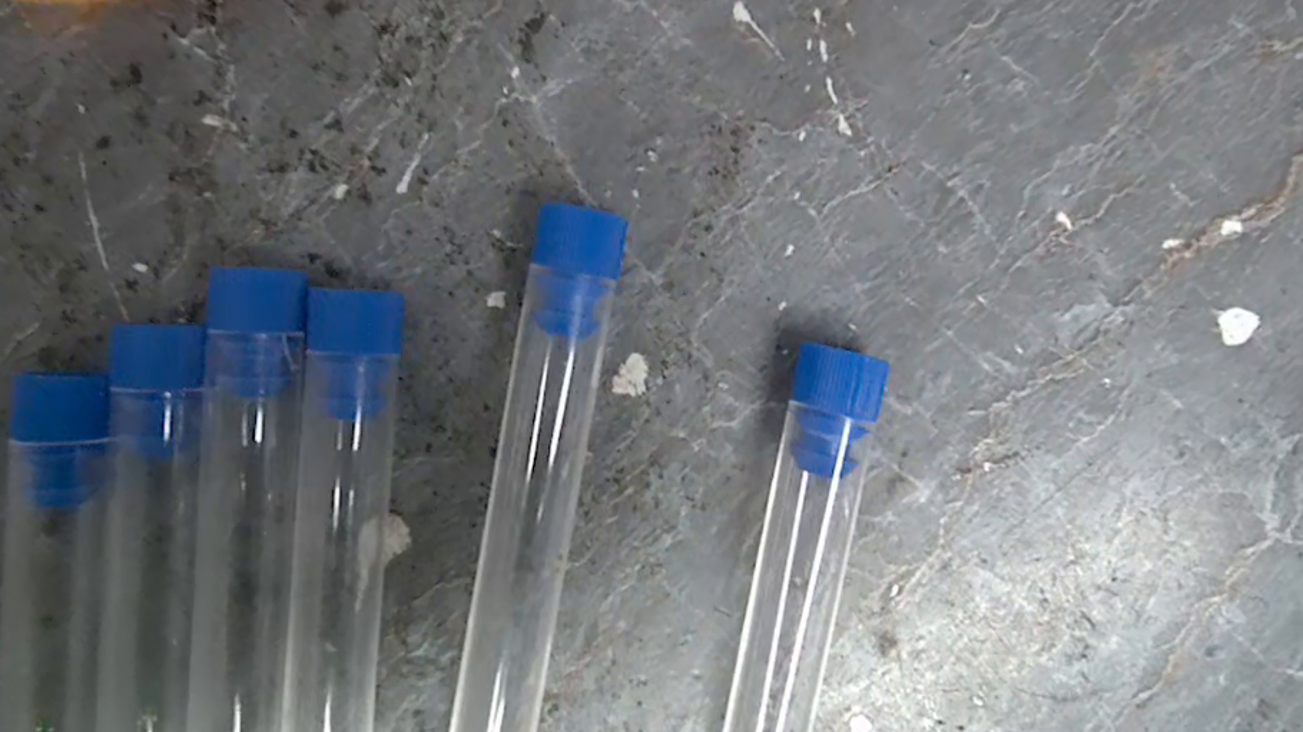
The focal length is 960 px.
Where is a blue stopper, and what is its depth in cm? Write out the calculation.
Pixel: (838, 380)
Edges: (816, 475), (847, 351)
Size in pixels = √((847 - 816)² + (475 - 351)²) = 128 px
Real size ≈ 2.2 cm
Depth = focal length × real size / size in pixels = 960 × 2.2 / 128 = 16.5 cm
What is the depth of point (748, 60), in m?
0.18
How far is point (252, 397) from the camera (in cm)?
16.4
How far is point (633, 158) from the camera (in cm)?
17.6
